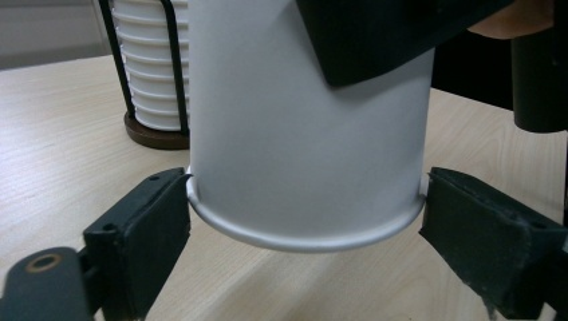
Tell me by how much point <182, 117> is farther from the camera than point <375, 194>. 0.170 meters
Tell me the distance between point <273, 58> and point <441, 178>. 0.061 meters
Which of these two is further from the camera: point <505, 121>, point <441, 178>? Point <505, 121>
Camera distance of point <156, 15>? 0.205 meters
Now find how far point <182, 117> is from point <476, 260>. 0.228 meters
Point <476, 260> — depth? 0.074 meters
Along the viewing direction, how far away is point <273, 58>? 0.064 meters
